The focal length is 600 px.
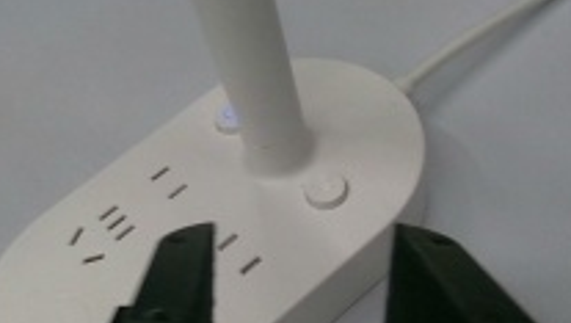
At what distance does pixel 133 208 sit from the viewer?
0.715ft

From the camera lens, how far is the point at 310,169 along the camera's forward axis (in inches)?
8.35

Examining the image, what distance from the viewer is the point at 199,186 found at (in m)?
0.218

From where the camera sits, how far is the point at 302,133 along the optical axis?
0.207m

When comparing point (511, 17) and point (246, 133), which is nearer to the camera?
point (246, 133)

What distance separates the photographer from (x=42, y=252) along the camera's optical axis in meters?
0.213

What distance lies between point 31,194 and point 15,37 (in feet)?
0.436

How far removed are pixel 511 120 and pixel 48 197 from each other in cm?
20.4

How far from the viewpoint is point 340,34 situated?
0.990 ft

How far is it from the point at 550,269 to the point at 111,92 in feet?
0.719

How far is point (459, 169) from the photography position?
23.8cm

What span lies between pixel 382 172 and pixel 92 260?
10.5 cm

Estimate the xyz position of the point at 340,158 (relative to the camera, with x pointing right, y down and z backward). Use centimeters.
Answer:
(1.9, -0.1, -21.3)

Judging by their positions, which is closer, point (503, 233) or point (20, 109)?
point (503, 233)

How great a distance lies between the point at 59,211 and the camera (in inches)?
8.86

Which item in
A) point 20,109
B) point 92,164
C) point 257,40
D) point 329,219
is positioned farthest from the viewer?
point 20,109

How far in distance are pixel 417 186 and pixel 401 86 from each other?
0.208ft

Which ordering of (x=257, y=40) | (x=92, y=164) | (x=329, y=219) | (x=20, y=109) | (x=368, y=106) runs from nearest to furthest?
(x=257, y=40)
(x=329, y=219)
(x=368, y=106)
(x=92, y=164)
(x=20, y=109)

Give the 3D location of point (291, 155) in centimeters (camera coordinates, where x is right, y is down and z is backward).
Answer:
(0.2, -0.1, -20.7)

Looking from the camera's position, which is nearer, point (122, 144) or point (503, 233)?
point (503, 233)

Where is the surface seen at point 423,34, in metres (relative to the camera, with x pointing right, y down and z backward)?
(0.063, -0.058, -0.289)

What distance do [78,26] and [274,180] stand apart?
0.667 feet

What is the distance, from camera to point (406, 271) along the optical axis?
0.300ft
